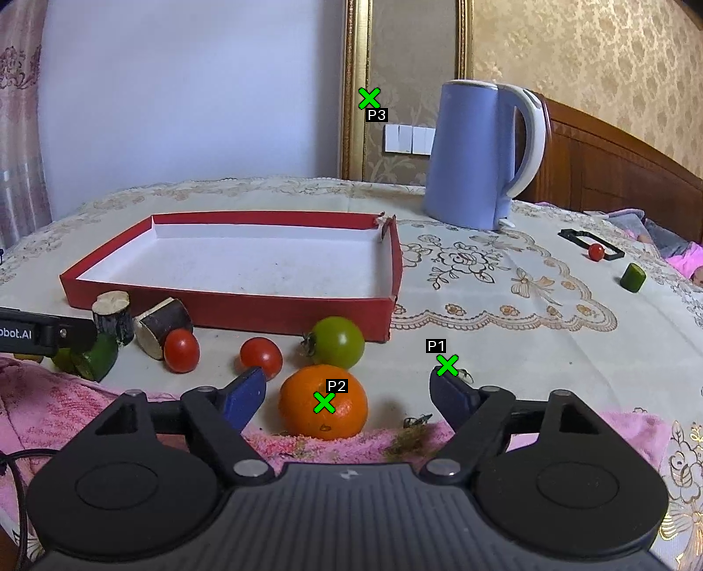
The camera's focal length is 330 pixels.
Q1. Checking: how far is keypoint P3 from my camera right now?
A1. 85.7 cm.

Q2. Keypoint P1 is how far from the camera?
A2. 21.0 cm.

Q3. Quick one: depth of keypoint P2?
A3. 14.5 cm.

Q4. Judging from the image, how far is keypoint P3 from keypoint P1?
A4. 90.4 cm.

